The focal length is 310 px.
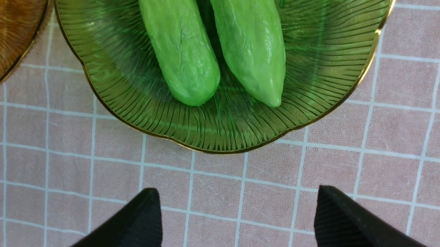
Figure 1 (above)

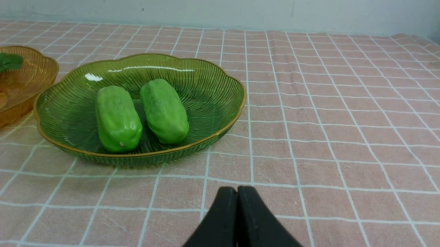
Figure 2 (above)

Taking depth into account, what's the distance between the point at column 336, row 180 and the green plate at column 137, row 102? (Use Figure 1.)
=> 18.4 centimetres.
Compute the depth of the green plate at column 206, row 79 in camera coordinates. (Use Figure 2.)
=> 47.4 centimetres.
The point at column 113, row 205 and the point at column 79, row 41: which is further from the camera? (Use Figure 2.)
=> The point at column 79, row 41.
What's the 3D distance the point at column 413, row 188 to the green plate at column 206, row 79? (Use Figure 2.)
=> 30.3 centimetres.
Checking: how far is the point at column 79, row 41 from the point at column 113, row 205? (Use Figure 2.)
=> 46.1 centimetres.
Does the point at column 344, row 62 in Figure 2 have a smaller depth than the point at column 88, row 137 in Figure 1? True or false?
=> False.
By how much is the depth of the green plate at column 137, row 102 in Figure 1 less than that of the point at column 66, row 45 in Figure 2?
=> 34.4 centimetres.
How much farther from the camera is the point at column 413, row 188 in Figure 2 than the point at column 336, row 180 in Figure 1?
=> 5.4 centimetres.
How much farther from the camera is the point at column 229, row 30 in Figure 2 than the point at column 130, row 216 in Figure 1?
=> 62.9 centimetres.
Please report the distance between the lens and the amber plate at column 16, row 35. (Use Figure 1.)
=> 29.1 centimetres.
